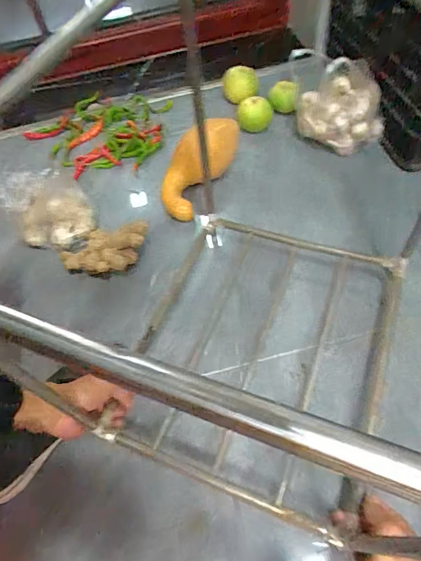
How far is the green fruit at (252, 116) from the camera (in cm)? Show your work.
Opposite edges: (254, 95), (254, 133)
Actual size: about 9.1 cm
Size in the image = 133 - 95 = 38 px
Focal length: about 380 px
Depth = focal length * actual size / size in the image = 380 * 9.1 / 38 = 91.0 cm
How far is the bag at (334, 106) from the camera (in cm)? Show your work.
Opposite edges: (342, 57), (342, 156)
Actual size: about 21.6 cm
Size in the image = 156 - 57 = 99 px
Depth = focal length * actual size / size in the image = 380 * 21.6 / 99 = 82.9 cm
